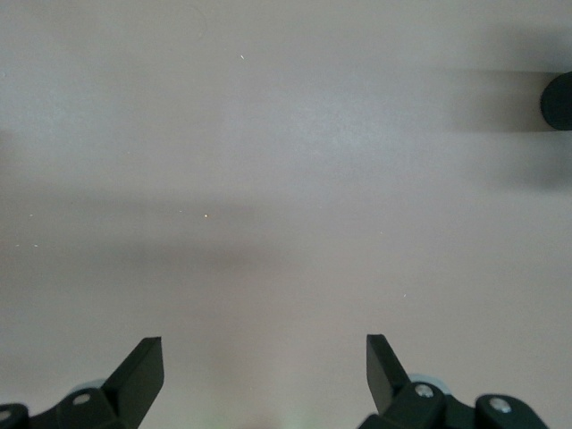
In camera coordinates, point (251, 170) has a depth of 60.1 cm.
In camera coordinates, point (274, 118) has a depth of 58.7 cm.
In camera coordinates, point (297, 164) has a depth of 59.9 cm.
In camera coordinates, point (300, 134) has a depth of 59.1 cm.
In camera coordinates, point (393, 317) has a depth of 64.6 cm.
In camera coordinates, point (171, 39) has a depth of 56.5 cm.
